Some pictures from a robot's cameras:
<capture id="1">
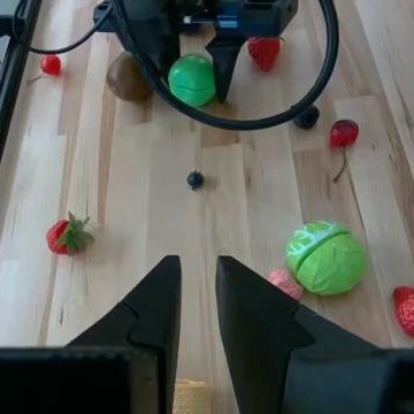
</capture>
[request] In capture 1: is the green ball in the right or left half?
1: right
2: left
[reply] 1: right
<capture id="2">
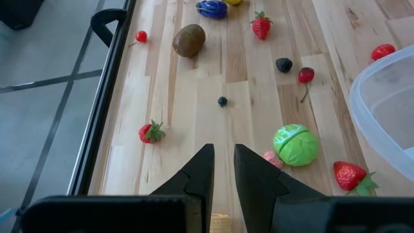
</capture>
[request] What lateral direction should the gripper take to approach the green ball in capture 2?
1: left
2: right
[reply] 2: right
